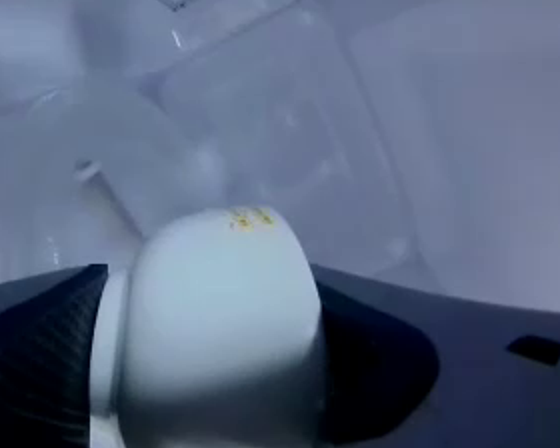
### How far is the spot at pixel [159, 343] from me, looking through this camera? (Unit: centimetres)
6.9

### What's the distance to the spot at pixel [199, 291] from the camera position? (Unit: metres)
0.073

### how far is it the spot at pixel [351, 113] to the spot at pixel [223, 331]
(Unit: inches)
9.4

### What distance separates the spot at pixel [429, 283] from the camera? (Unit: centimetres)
28.4

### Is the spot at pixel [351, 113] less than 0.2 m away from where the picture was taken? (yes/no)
No.

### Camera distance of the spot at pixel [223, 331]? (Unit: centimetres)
7.1

